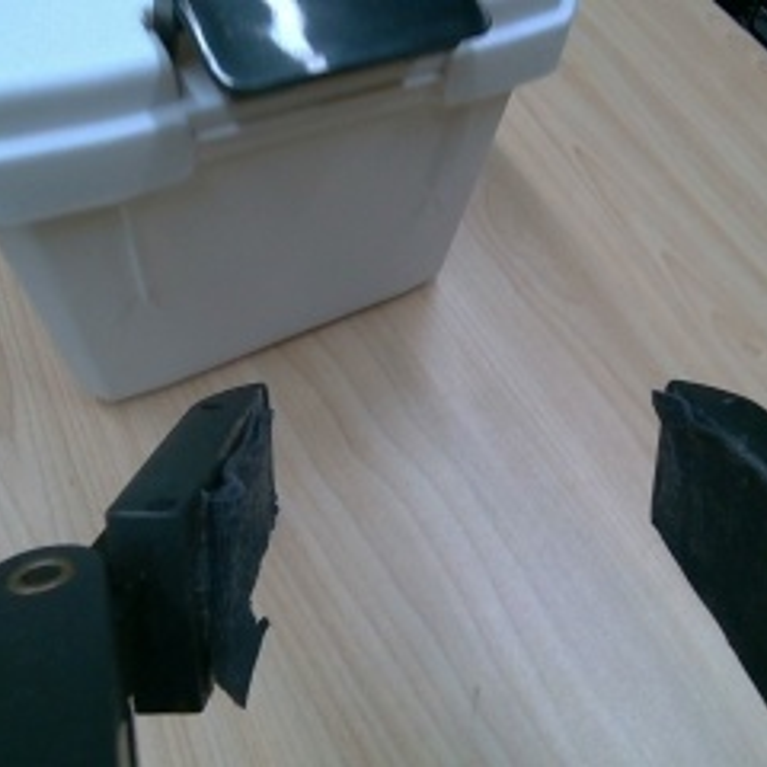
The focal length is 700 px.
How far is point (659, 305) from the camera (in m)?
0.33
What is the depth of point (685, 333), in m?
0.32
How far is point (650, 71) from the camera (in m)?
0.41
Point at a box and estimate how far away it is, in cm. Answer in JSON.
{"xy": [209, 215], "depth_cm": 19.4}
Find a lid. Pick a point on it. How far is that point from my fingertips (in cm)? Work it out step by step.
Where the fingertips would meet: at (459, 423), depth ≈ 11.2 cm
Lid: at (276, 43), depth ≈ 13.4 cm
Forward = object depth - fingertip depth = 13.4 - 11.2 = 2.2 cm
Right of the fingertips ≈ -3.4 cm
Down from the fingertips ≈ -7.2 cm
Distance = √(forward² + right² + down²) = √(2.2² + (-3.4)² + (-7.2)²) = 8.3 cm
